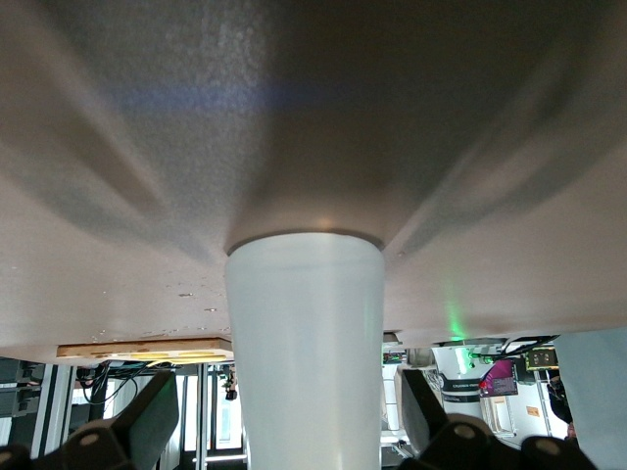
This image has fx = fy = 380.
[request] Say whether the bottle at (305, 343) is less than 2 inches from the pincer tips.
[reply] yes
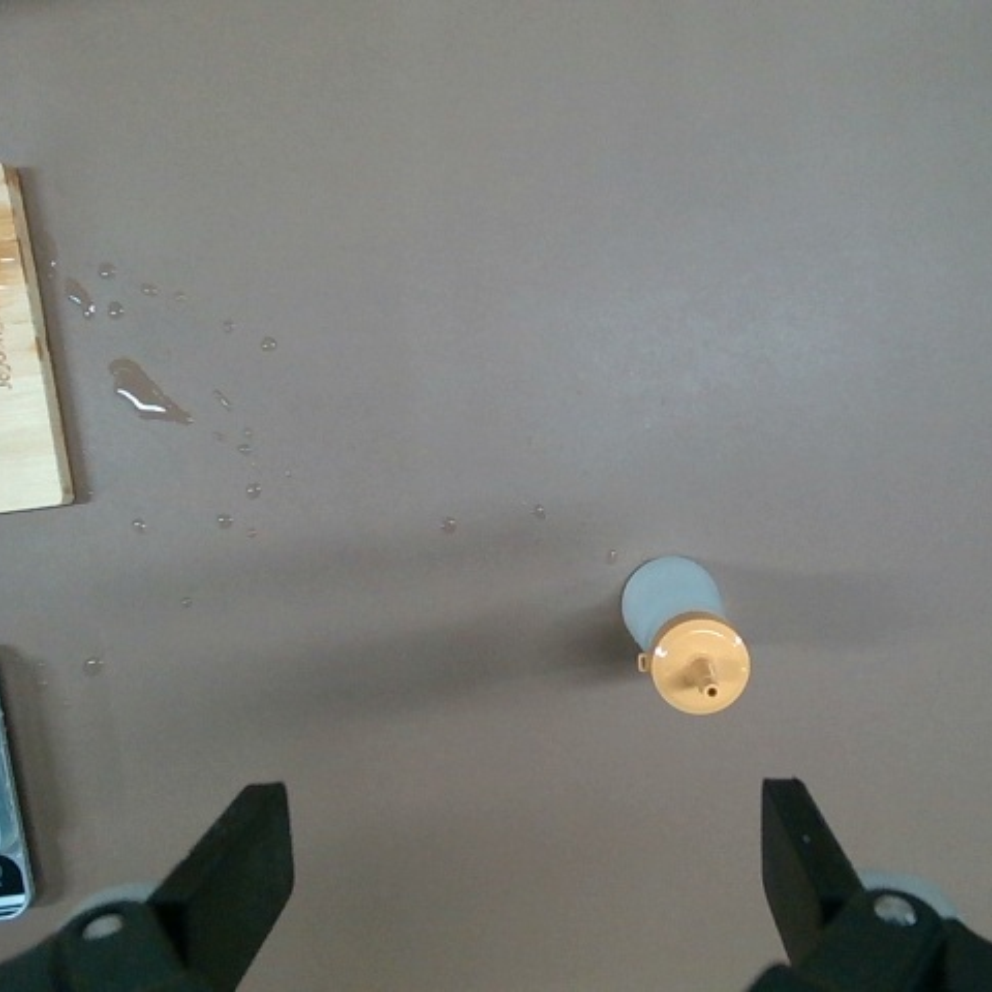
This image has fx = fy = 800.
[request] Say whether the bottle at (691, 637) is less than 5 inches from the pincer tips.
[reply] no
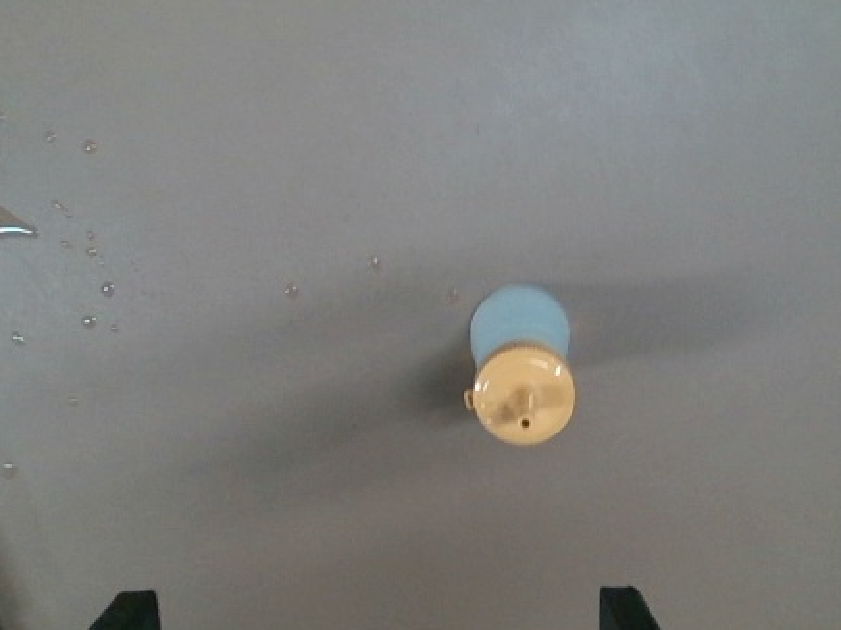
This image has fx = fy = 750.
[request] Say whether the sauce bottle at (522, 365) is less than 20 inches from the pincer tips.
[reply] yes
